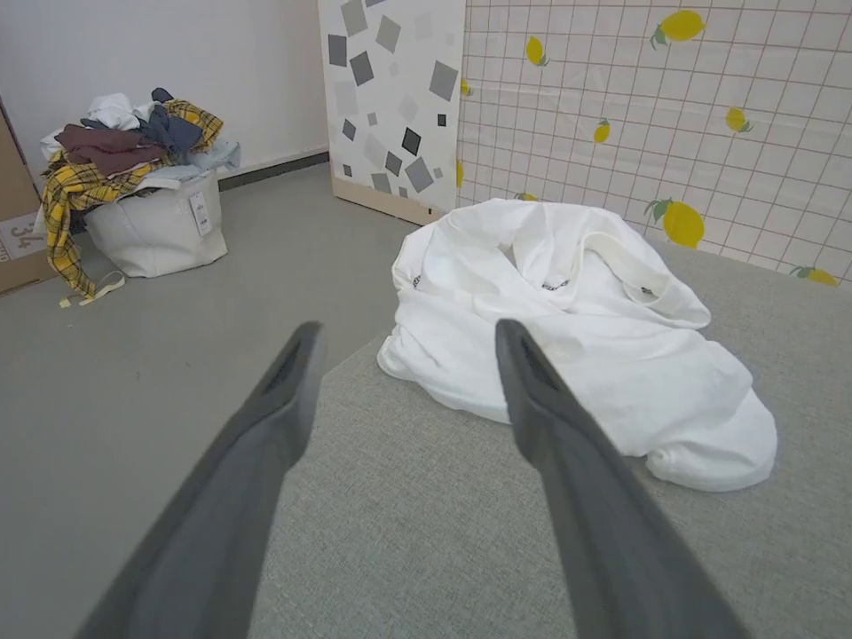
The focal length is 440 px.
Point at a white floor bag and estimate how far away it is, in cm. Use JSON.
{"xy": [156, 232], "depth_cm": 113.9}
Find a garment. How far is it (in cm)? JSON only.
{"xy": [586, 285], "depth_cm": 34.6}
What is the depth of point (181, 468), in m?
0.699
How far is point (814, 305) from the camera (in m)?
0.368
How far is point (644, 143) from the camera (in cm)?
89.8
